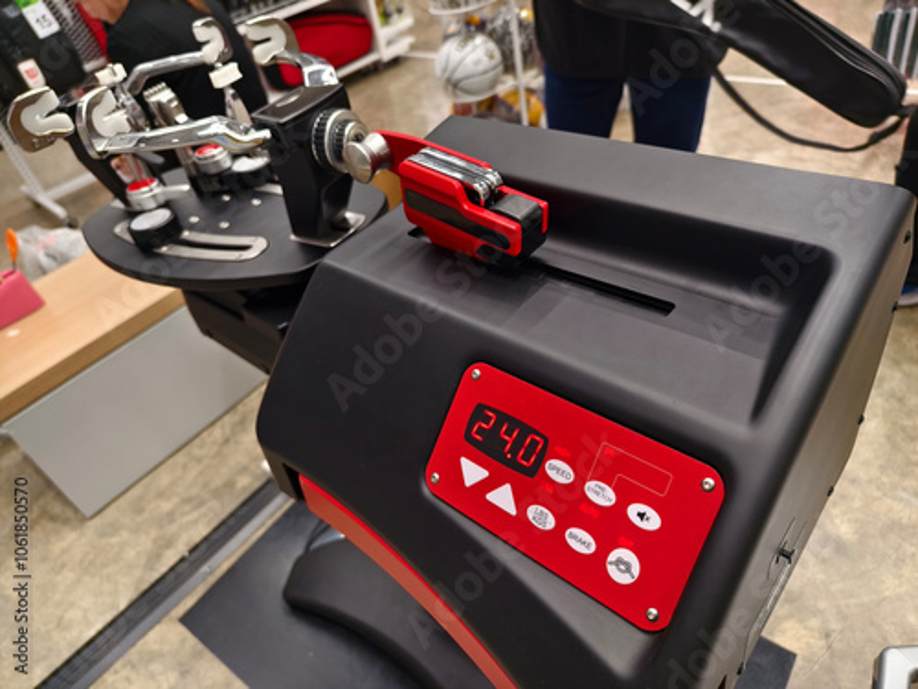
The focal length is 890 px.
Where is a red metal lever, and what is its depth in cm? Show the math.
Position in the image: (465, 203)
Opposite edges: (377, 133), (537, 247)
Size in pixels = √((537 - 377)² + (247 - 133)²) = 196 px
True size ≈ 13.2 cm
Depth = focal length × true size / size in pixels = 890 × 13.2 / 196 = 59.9 cm
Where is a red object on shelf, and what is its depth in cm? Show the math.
Position in the image: (329, 41)
Opposite edges: (281, 65), (368, 24)
Size in pixels = √((368 - 281)² + (65 - 24)²) = 96 px
True size ≈ 24.2 cm
Depth = focal length × true size / size in pixels = 890 × 24.2 / 96 = 224.4 cm
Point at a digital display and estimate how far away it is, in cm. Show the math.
Position in the image: (505, 440)
Opposite edges: (469, 417), (544, 460)
Size in pixels = √((544 - 469)² + (460 - 417)²) = 86 px
True size ≈ 5.4 cm
Depth = focal length × true size / size in pixels = 890 × 5.4 / 86 = 55.9 cm
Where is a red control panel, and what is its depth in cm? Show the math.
Position in the image: (577, 493)
Opposite edges: (448, 416), (691, 563)
Size in pixels = √((691 - 448)² + (563 - 416)²) = 284 px
True size ≈ 16.7 cm
Depth = focal length × true size / size in pixels = 890 × 16.7 / 284 = 52.3 cm
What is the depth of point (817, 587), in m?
0.947
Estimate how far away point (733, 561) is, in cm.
48.1
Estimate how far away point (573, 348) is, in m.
0.547
